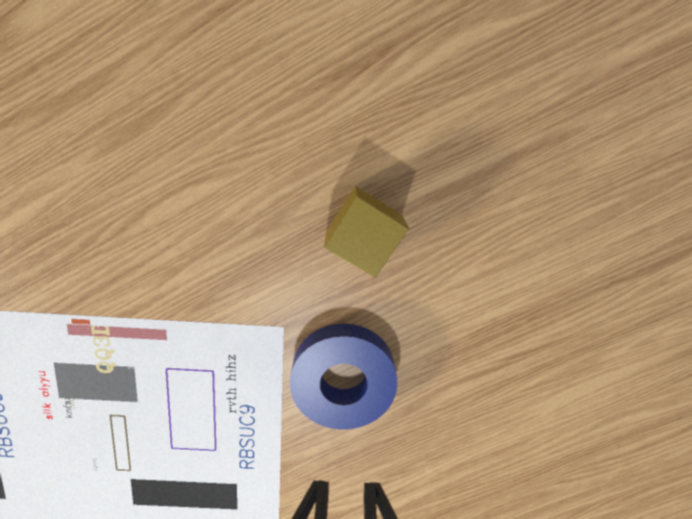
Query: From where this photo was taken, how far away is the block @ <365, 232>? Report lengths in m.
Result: Approx. 0.249 m
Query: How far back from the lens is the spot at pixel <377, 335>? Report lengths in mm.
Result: Approx. 305 mm
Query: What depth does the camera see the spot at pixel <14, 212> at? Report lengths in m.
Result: Approx. 0.279 m
